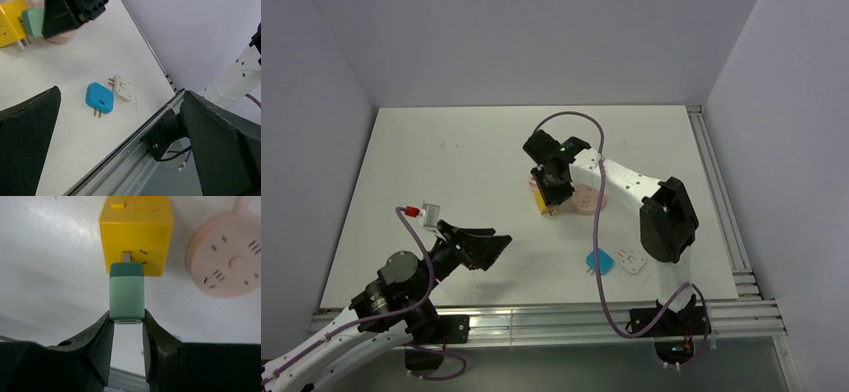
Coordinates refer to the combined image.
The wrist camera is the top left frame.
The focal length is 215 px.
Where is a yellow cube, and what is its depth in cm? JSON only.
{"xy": [3, 29], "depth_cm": 33.3}
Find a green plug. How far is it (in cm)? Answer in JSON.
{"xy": [33, 23], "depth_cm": 32.4}
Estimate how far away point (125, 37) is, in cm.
70.5
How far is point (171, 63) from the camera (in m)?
0.854
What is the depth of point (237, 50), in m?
0.723
